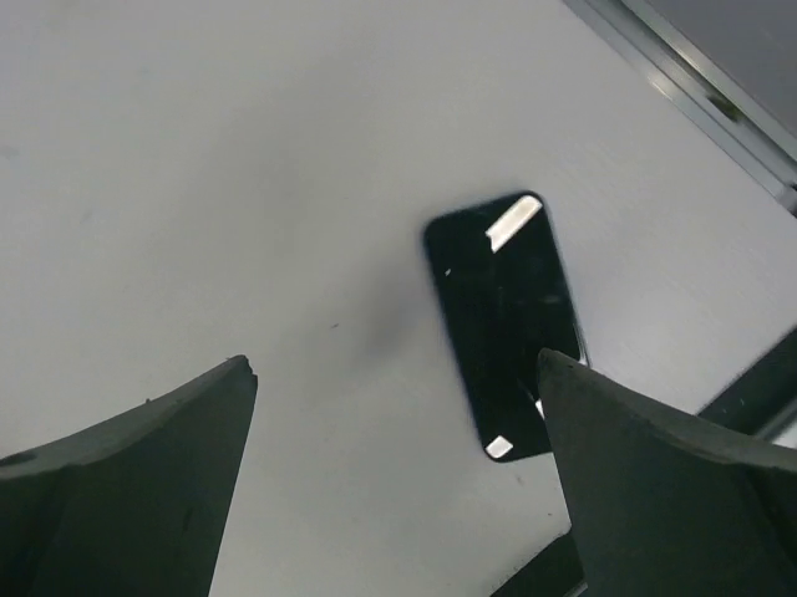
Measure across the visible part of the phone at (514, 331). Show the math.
Actual size ≈ 14.6 cm
Opposite edges: (479, 204), (548, 451)
Apparent size = √((548 − 479)² + (451 − 204)²) = 256 px
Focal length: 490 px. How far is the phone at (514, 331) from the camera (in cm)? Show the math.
Depth = focal length × actual size / apparent size = 490 × 14.6 / 256 = 27.9 cm
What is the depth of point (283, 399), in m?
0.30
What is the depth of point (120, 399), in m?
0.32
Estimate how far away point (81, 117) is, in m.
0.31
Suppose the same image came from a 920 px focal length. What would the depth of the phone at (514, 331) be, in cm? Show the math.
Depth = focal length × actual size / apparent size = 920 × 14.6 / 256 = 52.5 cm
